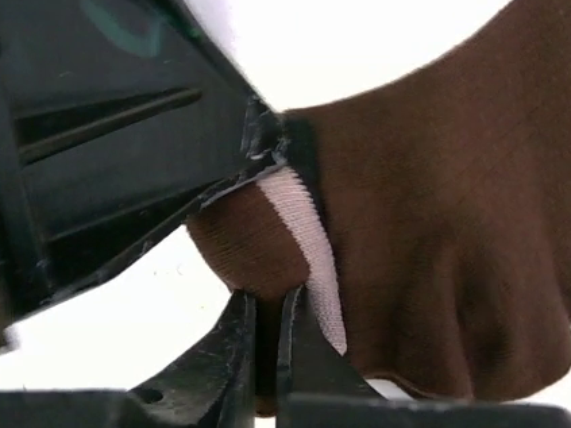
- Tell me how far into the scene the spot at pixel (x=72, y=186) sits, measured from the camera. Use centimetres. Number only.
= 8.9
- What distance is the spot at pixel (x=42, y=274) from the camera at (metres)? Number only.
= 0.076
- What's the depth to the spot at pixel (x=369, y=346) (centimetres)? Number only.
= 15.5
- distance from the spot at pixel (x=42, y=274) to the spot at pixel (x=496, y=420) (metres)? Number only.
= 0.065
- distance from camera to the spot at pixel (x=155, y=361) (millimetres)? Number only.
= 167
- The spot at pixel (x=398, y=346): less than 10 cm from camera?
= No
